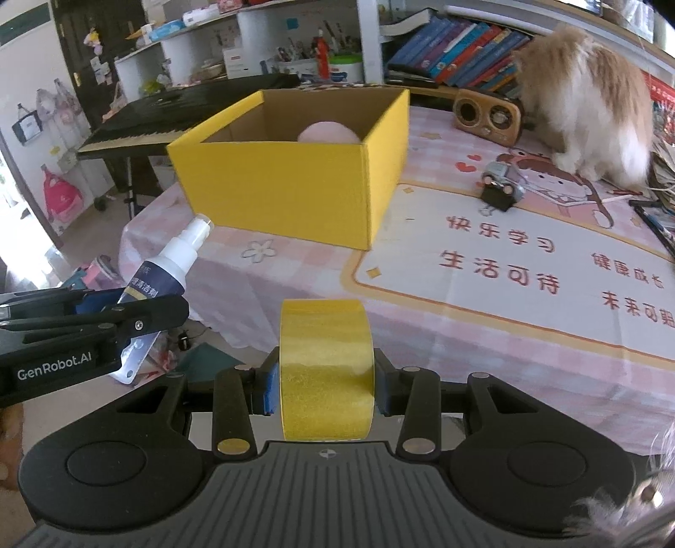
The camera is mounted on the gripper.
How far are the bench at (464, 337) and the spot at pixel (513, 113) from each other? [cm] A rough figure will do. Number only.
44
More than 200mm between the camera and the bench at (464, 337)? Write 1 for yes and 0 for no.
1
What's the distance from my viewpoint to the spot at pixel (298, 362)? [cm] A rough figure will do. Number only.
10
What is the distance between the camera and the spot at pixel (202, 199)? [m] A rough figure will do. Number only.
0.36
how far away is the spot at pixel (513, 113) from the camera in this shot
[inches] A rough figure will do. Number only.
16
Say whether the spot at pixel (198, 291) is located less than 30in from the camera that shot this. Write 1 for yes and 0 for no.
1
